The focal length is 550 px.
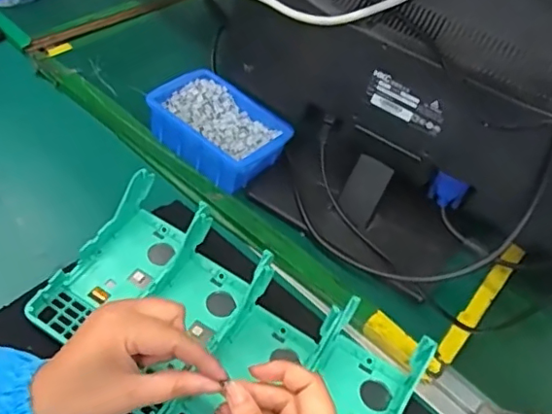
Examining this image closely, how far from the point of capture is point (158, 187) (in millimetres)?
571

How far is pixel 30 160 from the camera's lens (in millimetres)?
626

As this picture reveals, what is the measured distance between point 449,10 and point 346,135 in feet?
0.499

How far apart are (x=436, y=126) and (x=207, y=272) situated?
25.0cm

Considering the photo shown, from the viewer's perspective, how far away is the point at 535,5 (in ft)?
1.431

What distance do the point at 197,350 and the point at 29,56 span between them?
0.515 metres

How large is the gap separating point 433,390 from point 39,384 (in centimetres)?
33.6

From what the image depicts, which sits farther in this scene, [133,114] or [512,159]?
[133,114]

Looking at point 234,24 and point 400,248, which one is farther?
point 234,24

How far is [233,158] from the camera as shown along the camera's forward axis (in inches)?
22.73

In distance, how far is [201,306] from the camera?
0.503 metres

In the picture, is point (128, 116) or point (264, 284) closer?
point (264, 284)

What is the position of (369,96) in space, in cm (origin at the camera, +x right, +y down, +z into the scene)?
(8.8, -10.5, 52.6)

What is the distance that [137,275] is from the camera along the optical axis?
509 mm

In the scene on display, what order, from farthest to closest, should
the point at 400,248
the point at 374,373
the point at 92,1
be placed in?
1. the point at 92,1
2. the point at 400,248
3. the point at 374,373

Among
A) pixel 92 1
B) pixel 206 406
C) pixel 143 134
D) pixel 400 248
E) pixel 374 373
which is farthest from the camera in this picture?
pixel 92 1

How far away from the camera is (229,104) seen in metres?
0.631

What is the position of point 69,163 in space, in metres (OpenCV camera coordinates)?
(-0.239, -0.050, 0.624)

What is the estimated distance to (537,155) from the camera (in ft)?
1.563

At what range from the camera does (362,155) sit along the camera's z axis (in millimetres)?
558

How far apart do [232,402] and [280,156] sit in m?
0.315

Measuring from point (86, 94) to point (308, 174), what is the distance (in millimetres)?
293

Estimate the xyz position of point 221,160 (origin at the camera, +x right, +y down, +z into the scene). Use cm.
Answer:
(-5.9, -5.0, 58.2)
